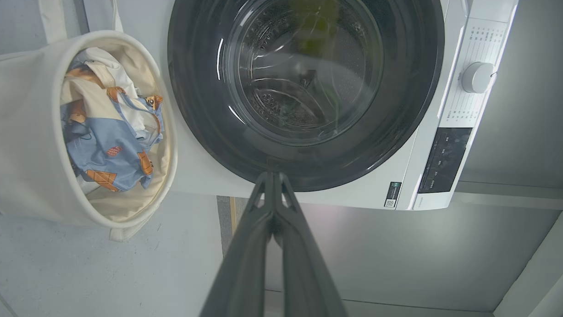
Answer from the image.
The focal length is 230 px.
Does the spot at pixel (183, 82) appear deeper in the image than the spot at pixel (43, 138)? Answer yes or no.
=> yes
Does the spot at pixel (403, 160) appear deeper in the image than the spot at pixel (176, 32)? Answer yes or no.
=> yes
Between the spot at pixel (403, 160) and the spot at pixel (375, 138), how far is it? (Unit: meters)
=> around 0.103 meters
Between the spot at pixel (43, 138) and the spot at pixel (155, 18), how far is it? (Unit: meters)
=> around 0.306 meters
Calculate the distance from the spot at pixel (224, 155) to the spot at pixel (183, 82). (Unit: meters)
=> around 0.166 meters
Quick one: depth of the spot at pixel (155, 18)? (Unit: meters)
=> around 0.418 meters
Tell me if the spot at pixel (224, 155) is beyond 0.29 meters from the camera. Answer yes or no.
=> yes
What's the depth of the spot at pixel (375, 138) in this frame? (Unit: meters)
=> around 0.431 meters
